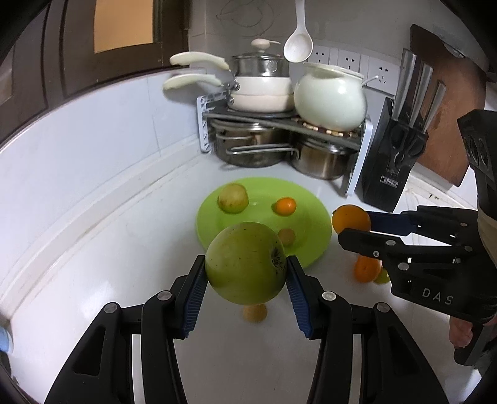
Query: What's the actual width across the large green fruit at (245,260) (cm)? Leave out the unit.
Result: 4.5
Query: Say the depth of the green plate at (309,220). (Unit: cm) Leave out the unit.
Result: 31.3
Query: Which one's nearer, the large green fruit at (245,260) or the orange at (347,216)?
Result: large green fruit
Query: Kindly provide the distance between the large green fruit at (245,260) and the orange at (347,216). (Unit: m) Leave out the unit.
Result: 0.101
